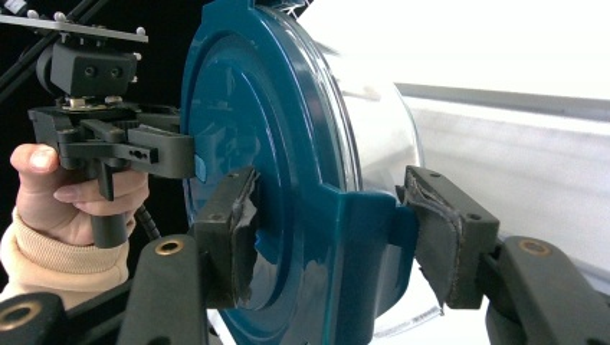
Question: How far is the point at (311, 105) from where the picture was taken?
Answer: It's about 7.9 cm away.

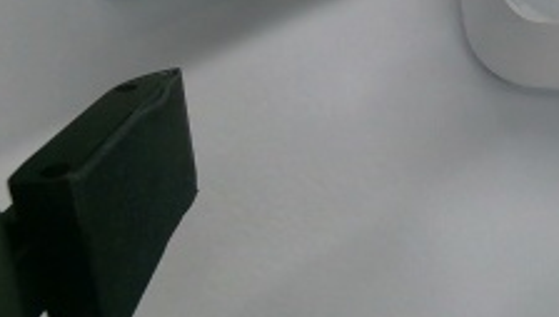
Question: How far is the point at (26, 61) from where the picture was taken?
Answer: It's about 21.4 cm away.

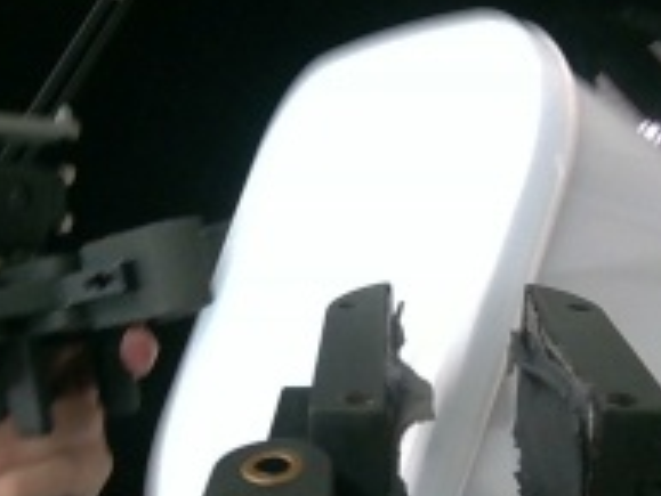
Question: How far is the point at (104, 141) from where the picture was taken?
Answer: It's about 115.7 cm away.

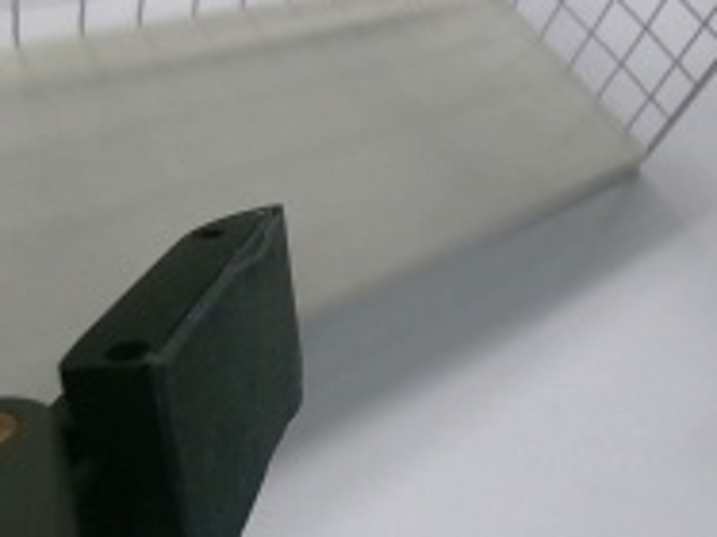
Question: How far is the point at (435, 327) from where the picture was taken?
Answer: It's about 34.6 cm away.

